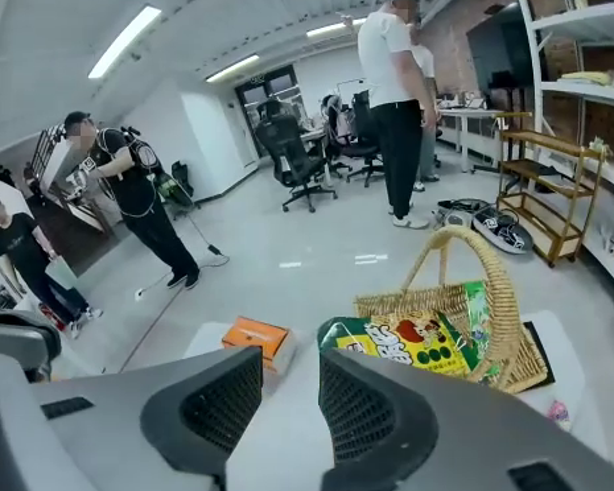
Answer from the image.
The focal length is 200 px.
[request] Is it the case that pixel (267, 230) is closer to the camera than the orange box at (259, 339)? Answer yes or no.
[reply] no
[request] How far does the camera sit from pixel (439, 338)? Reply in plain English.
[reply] Roughly 0.6 feet.
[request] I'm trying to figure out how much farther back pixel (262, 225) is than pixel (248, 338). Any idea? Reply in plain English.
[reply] It's 6.0 feet deeper.
